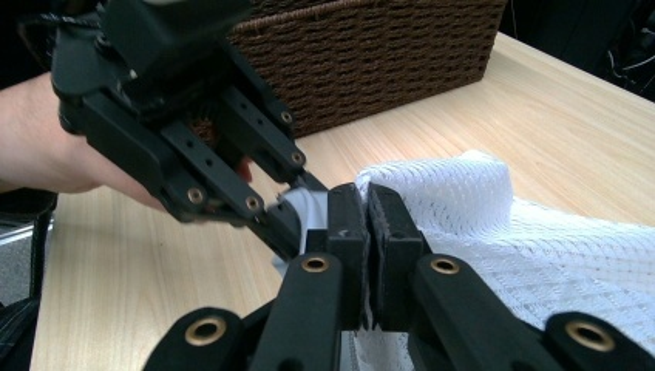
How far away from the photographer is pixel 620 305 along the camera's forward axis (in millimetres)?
182

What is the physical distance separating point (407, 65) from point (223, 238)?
9.86 inches

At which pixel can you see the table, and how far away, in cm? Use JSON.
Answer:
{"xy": [153, 271], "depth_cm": 25.5}

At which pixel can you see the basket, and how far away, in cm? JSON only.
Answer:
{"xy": [371, 53], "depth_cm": 32.3}

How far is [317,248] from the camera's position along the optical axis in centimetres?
8.5

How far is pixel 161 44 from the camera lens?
0.099 meters

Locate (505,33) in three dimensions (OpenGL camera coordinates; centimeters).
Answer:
(73.9, 62.8, -137.7)

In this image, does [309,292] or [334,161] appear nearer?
[309,292]

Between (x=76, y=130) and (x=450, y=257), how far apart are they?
14.0 centimetres

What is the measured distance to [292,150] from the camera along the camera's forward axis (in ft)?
0.533

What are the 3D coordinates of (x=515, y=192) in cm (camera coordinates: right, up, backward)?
(16.1, -0.6, -28.6)

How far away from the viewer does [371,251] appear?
0.087 m

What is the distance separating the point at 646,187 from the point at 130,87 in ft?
1.241

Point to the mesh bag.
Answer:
(464,201)

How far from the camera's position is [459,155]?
0.323 metres

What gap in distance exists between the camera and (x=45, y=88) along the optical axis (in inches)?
5.79

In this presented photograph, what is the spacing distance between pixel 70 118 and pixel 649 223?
37.3 centimetres

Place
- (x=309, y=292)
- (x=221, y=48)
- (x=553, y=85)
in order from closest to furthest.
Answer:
(x=309, y=292) < (x=221, y=48) < (x=553, y=85)

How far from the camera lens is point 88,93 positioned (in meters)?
0.115

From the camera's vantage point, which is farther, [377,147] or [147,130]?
[377,147]
